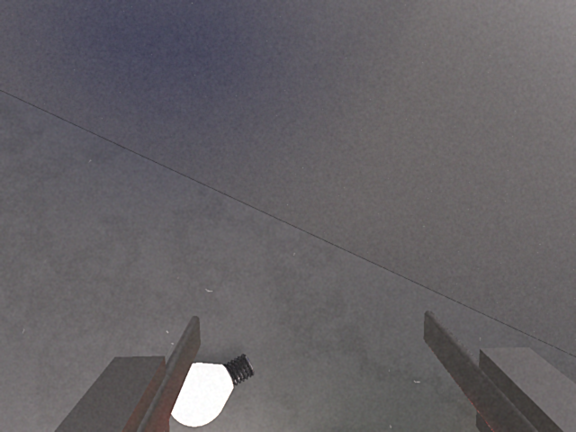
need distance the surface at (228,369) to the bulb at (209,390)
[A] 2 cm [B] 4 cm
[B]
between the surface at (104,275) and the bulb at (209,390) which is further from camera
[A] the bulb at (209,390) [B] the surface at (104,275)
[B]
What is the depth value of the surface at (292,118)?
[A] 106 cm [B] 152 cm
[B]
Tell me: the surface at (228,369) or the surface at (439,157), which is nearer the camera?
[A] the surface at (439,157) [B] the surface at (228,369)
[B]
